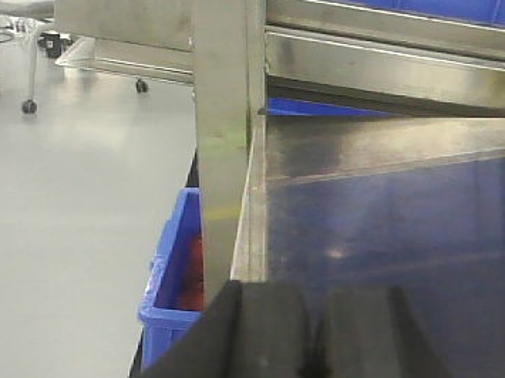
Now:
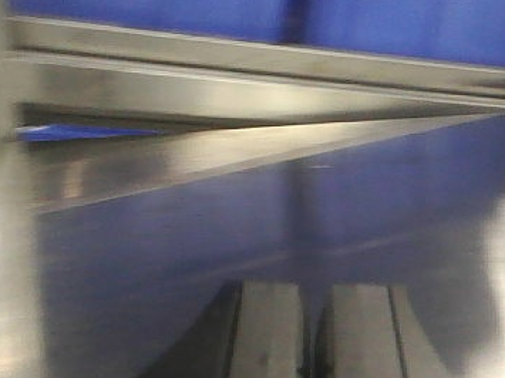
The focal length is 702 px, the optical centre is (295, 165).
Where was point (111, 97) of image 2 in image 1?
[353, 76]
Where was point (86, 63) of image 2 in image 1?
[331, 41]
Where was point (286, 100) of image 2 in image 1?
out of view
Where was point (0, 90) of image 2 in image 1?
[250, 63]
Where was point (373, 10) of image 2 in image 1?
out of view
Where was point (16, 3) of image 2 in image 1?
out of view
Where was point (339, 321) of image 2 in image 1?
on the gripper
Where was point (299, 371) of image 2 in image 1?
on the gripper
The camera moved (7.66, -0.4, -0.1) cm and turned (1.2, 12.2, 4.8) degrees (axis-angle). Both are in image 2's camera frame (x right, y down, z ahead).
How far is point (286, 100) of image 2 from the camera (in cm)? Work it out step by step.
In image 1: out of view, so can't triangulate
Depth by eye ≈ 68.9 cm
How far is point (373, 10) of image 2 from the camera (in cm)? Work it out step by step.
In image 1: out of view, so can't triangulate
Depth by eye ≈ 75.6 cm
